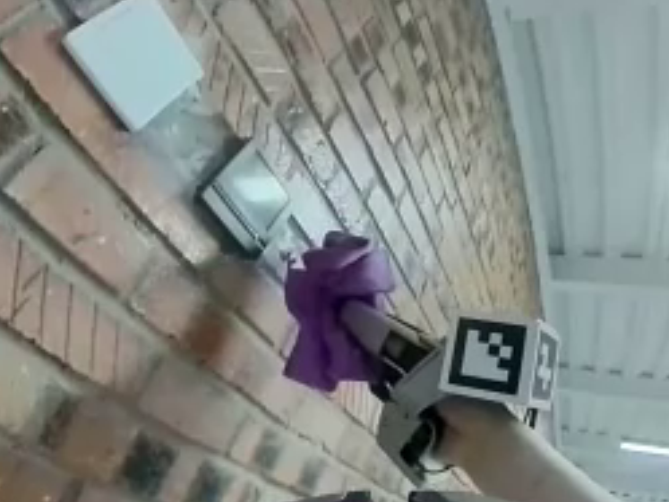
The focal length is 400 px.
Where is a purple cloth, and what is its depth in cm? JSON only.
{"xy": [347, 272], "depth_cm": 38.9}
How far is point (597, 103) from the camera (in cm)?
149.5
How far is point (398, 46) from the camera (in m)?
0.627
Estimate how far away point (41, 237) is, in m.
0.231
